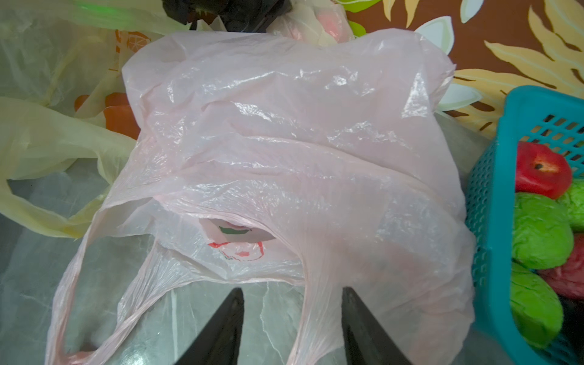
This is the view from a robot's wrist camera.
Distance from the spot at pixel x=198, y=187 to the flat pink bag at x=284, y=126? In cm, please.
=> approx. 8.0 cm
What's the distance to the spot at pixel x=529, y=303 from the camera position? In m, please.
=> approx. 0.164 m
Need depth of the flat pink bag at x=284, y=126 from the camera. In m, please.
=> approx. 0.160 m
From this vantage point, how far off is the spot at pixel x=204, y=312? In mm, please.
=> approx. 220 mm
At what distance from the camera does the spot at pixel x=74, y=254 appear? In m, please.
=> approx. 0.243 m
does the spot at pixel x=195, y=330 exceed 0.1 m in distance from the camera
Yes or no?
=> yes
